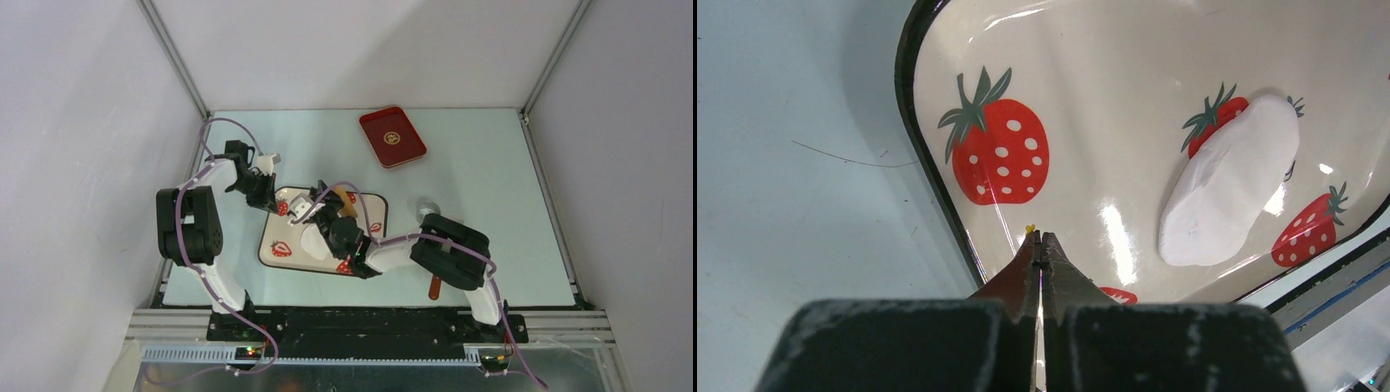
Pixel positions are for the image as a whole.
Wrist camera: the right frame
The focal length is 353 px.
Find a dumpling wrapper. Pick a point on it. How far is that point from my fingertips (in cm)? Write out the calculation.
Where the fingertips would meet: at (1042, 241), depth ≈ 14.9 cm
Dumpling wrapper: at (1229, 184), depth ≈ 21.8 cm
Forward = object depth - fingertip depth = 21.8 - 14.9 = 6.9 cm
Right of the fingertips ≈ 11.6 cm
Down from the fingertips ≈ -2.7 cm
Distance = √(forward² + right² + down²) = √(6.9² + 11.6² + (-2.7)²) = 13.8 cm
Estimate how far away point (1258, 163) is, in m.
0.222
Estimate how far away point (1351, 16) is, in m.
0.198
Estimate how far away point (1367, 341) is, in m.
0.573
